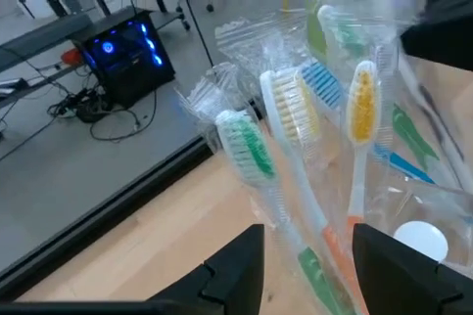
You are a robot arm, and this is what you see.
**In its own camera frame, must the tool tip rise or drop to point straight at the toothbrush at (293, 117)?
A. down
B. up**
B. up

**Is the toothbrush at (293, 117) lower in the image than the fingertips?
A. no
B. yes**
A. no

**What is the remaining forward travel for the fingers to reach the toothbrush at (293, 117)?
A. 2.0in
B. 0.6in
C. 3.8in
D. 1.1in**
D. 1.1in

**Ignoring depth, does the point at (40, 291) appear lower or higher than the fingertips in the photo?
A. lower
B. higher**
A. lower

